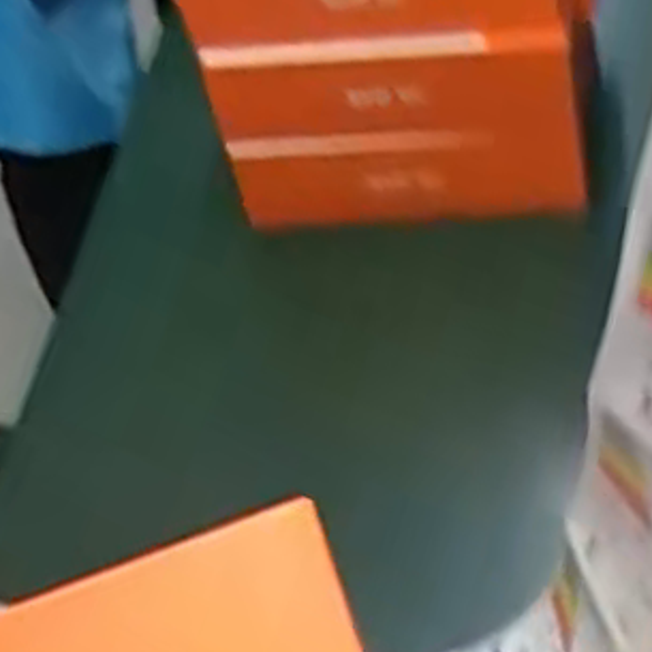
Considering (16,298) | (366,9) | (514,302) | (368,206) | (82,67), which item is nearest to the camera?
(366,9)

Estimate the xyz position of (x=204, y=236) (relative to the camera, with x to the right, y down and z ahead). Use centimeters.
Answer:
(-8.0, -5.9, 86.8)

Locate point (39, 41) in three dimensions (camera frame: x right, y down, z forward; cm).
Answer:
(-25.4, -25.3, 117.1)

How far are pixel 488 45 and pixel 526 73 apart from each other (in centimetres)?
2.5

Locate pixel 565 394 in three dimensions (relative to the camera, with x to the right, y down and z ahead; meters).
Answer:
(0.150, 0.043, 0.813)

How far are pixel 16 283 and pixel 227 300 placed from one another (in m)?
1.25

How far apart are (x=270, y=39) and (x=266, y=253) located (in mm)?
252

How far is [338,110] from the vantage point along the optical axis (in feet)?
2.16

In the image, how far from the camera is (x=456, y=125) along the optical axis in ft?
2.14

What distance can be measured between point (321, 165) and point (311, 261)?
0.18m

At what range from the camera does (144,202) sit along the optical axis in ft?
2.85

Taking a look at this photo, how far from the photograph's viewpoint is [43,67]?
1.18 m

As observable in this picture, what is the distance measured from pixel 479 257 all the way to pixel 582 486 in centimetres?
44.8

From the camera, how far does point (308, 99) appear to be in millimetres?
657

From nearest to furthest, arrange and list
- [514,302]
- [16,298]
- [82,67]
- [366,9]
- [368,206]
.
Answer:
[366,9] < [368,206] < [514,302] < [82,67] < [16,298]

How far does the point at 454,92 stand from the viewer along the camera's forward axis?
0.64 meters

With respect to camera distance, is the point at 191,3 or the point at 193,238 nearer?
the point at 191,3

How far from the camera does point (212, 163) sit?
0.85m

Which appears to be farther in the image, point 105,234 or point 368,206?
point 105,234

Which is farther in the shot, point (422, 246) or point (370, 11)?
point (422, 246)

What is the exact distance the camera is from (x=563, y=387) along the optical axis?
81.1cm

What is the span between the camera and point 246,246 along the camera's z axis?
0.87 metres

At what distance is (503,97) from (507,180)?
0.06 metres
